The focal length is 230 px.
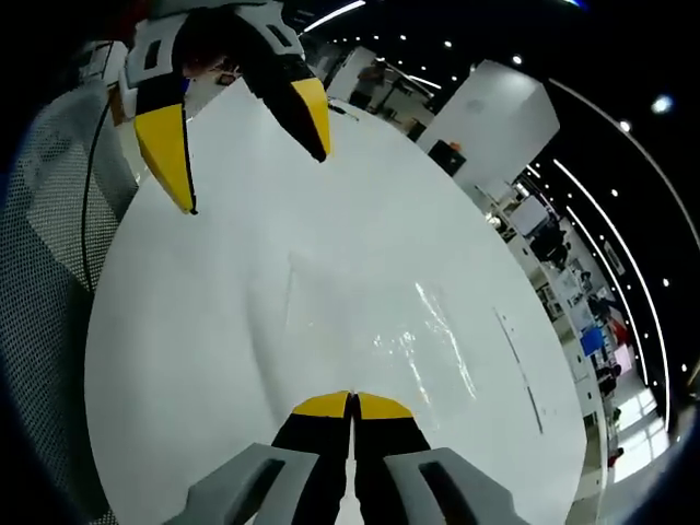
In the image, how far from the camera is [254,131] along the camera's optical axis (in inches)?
13.93

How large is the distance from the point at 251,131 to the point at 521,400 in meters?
0.70

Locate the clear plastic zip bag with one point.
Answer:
(377, 317)

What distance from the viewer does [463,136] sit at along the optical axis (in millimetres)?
2141

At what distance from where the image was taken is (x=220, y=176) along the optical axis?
238mm

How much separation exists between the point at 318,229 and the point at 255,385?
0.623 ft

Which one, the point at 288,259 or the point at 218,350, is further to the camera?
the point at 288,259

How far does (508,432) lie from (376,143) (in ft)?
2.86

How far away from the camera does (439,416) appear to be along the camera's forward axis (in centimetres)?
19.2

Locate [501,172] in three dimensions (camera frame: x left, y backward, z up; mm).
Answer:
(-1799, -2131, 1263)

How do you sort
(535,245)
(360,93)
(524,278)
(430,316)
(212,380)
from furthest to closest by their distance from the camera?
(360,93) > (535,245) > (524,278) > (430,316) > (212,380)

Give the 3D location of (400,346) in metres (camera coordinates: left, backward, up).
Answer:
(-0.050, -0.225, -0.070)

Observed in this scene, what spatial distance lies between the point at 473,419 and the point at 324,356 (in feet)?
0.65

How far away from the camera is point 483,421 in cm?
21.4

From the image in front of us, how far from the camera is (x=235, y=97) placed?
0.45 m

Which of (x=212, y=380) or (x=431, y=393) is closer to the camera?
(x=212, y=380)

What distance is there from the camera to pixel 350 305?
0.22m

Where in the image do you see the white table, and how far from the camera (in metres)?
(197, 362), 0.123 metres

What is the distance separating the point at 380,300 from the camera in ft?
0.82
